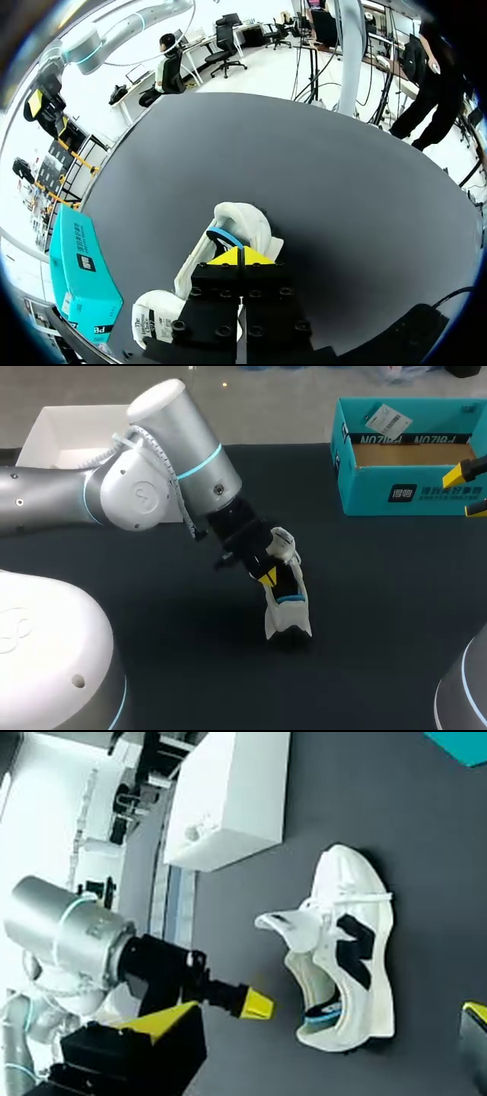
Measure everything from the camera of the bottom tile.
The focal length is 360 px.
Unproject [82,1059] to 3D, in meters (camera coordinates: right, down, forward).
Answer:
(-0.044, 0.038, 0.083)

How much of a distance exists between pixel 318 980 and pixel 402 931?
129mm

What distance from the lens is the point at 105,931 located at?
0.412m

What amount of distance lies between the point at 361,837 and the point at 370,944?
0.586 feet

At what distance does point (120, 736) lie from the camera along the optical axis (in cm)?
338.5

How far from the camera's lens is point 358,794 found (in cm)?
53.4

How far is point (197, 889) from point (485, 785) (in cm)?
89.6

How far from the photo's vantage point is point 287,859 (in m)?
0.691

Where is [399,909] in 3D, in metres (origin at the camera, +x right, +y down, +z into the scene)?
(0.206, -0.005, 0.446)

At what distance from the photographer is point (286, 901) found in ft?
2.235

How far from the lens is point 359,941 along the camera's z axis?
0.437 m

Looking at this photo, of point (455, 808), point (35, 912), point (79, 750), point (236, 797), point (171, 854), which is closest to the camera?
point (455, 808)

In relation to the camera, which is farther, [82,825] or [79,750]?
[79,750]

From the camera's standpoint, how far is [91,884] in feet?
12.767

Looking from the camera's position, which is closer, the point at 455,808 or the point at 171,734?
the point at 455,808

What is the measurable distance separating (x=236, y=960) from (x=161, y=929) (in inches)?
28.84

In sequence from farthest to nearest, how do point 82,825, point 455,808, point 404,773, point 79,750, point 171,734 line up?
point 171,734
point 79,750
point 82,825
point 404,773
point 455,808

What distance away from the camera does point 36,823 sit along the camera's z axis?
410.0 centimetres

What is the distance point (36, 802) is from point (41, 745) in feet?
2.921

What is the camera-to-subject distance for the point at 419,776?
425 mm

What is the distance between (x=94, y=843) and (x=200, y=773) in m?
3.244

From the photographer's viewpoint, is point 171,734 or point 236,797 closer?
point 236,797

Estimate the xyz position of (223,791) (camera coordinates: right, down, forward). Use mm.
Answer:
(-46, -235, 670)
